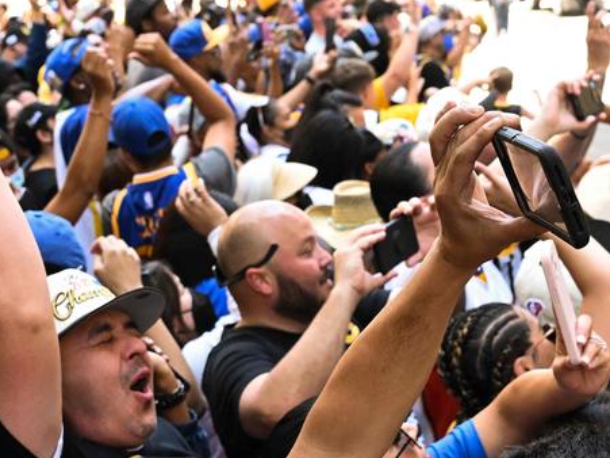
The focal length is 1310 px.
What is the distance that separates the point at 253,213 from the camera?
418 centimetres

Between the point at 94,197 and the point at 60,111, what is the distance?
9.57ft

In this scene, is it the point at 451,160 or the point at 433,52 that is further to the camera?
the point at 433,52

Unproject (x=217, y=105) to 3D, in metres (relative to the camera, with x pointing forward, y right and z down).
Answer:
(7.48, -0.49, -0.69)

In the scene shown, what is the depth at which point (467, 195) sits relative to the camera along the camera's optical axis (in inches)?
91.5

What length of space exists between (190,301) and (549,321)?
1654 millimetres

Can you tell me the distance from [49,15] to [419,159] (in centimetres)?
1641

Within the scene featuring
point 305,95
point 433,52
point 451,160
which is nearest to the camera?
point 451,160

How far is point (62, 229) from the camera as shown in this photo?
4860 millimetres

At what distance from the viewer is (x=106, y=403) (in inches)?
131

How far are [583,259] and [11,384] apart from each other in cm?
162

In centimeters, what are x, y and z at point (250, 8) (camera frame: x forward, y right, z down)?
(1916, -75, -313)

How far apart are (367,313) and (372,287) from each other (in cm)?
69

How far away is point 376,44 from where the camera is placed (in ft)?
40.7

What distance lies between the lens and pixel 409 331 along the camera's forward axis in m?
2.50

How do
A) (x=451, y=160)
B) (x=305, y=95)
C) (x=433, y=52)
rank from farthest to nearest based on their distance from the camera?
(x=433, y=52) > (x=305, y=95) > (x=451, y=160)

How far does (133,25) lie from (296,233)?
20.9 feet

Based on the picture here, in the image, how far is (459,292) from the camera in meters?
2.45

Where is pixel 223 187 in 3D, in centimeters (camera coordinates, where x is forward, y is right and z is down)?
(669, -40, -20)

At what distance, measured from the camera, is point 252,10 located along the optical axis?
18759 mm

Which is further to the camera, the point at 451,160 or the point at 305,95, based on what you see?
the point at 305,95

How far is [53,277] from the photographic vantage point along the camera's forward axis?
352 centimetres
